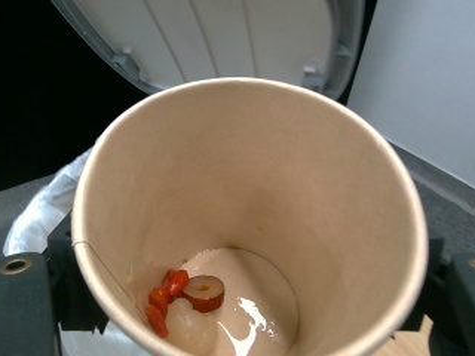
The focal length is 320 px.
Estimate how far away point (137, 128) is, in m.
0.090
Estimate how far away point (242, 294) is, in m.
0.150
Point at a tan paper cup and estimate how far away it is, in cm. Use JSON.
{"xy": [239, 165], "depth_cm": 12.8}
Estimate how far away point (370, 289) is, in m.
0.076
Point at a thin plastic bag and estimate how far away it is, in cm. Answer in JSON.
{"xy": [49, 205], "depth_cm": 23.3}
